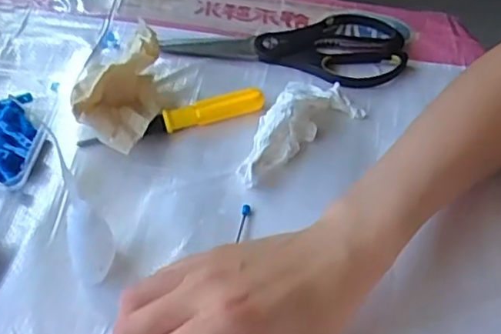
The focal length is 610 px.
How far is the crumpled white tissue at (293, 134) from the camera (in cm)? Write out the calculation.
Edge pixels: (236, 172), (351, 101)
Real size across the view ≈ 10.3 cm
Apparent size = √((351 - 236)² + (172 - 101)²) = 135 px
Distance from the camera = focal length × real size / apparent size = 610 × 10.3 / 135 = 46.5 cm
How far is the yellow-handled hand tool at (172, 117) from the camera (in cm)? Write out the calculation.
Edge pixels: (77, 145), (264, 96)
Real size across the view ≈ 15.0 cm
Apparent size = √((264 - 77)² + (145 - 96)²) = 193 px
Distance from the camera = focal length × real size / apparent size = 610 × 15.0 / 193 = 47.4 cm
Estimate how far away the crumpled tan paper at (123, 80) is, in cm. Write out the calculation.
Edge pixels: (75, 120), (157, 38)
Real size across the view ≈ 9.0 cm
Apparent size = √((157 - 75)² + (120 - 38)²) = 116 px
Distance from the camera = focal length × real size / apparent size = 610 × 9.0 / 116 = 47.3 cm
